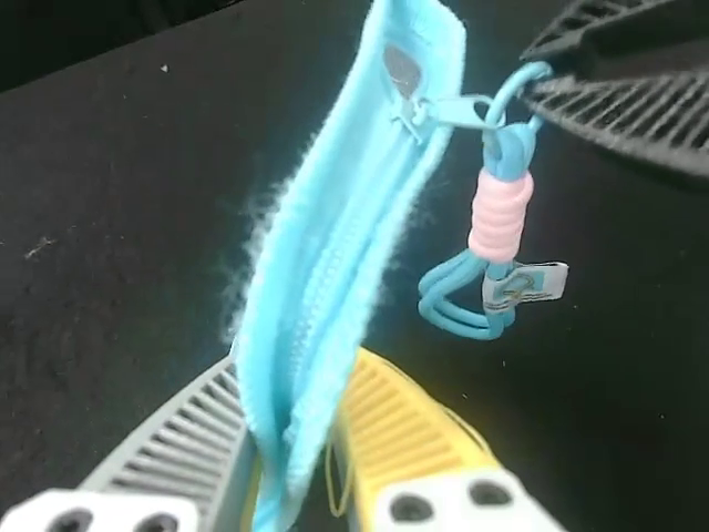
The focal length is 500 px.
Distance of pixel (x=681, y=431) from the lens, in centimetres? 24 centimetres from the camera.
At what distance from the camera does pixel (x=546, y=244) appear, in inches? 12 inches or so.
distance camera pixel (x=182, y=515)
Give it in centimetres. It's 7 centimetres away.
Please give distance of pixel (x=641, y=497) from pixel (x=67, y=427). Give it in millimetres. The distance is about 313 millimetres.
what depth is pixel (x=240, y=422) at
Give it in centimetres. Roughly 10 centimetres from the viewpoint.
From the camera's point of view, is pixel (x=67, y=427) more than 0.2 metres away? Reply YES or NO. YES
